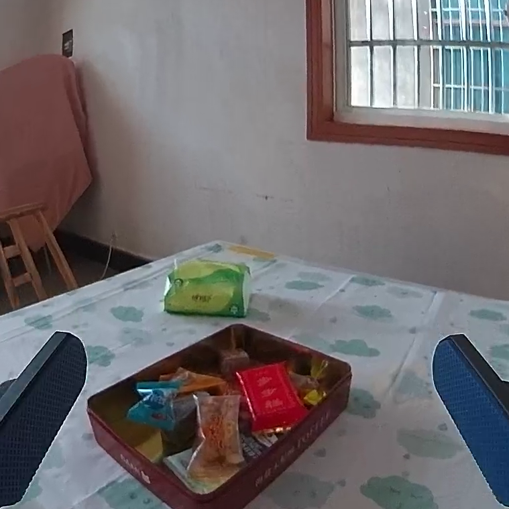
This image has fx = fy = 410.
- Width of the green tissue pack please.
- 9.2cm
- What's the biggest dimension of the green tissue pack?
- 13.9cm
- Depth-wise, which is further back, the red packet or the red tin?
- the red packet
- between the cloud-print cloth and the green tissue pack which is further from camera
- the green tissue pack
